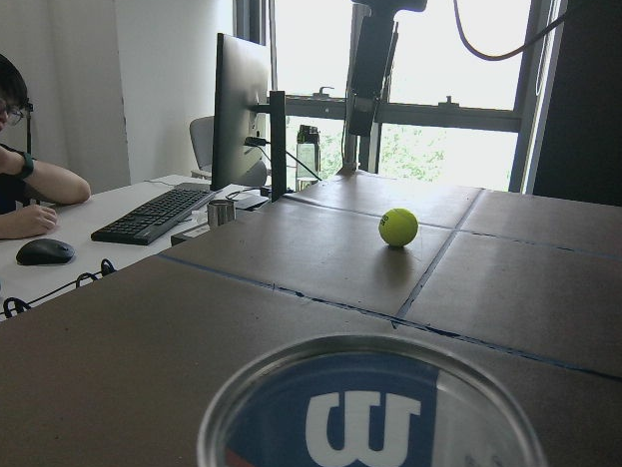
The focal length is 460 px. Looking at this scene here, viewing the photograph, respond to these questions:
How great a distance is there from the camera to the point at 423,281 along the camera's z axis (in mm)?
680

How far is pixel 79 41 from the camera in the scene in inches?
82.68

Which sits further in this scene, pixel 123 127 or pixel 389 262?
pixel 123 127

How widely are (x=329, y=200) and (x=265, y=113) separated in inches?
14.42

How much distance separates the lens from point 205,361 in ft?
1.572

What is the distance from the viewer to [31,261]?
3.003 feet

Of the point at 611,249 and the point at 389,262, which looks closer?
the point at 389,262

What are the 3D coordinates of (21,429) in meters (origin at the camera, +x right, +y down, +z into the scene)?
(-0.240, 0.163, 0.382)

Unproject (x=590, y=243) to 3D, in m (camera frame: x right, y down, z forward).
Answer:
(0.520, 0.019, 0.862)

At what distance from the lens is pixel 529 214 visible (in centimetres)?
103.5

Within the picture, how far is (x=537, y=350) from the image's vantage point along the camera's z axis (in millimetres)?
516

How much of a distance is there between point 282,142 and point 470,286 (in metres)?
0.699

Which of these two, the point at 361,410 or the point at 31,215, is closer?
the point at 361,410

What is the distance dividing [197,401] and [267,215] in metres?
0.576

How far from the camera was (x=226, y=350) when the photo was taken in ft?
1.640

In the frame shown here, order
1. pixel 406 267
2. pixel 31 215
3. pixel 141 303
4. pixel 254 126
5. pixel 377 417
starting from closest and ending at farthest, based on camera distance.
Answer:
pixel 377 417, pixel 141 303, pixel 406 267, pixel 31 215, pixel 254 126

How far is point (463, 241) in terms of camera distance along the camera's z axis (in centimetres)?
85.1

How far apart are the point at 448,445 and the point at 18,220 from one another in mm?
1032

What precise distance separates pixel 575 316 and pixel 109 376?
554 millimetres

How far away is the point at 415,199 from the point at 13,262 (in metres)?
0.881

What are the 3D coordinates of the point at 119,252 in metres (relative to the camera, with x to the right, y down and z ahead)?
(-0.406, 0.041, 0.985)

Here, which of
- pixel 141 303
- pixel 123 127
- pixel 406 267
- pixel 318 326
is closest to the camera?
pixel 318 326

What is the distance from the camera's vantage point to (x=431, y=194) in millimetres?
1185
